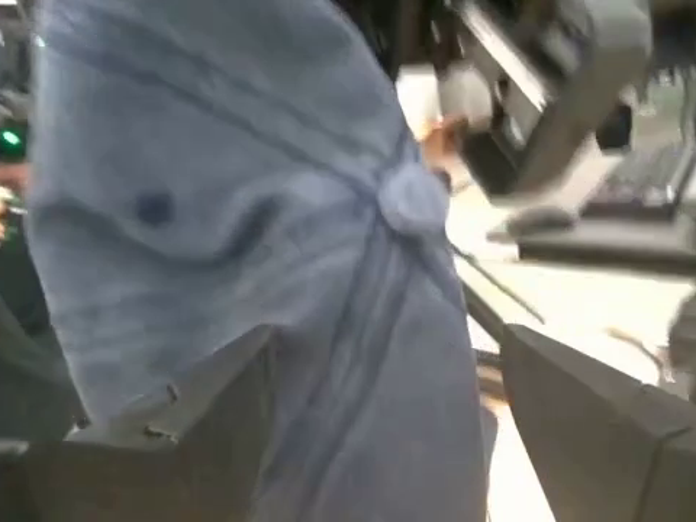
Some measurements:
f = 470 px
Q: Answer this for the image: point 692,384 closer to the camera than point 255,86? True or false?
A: false
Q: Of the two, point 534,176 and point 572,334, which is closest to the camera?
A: Point 534,176, it seems.
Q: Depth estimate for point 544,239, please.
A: About 880 mm.
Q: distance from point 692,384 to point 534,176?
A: The distance is about 465 mm.
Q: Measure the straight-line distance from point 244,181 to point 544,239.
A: 855 mm or so.
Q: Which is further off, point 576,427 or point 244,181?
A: Point 244,181 is the farther one.
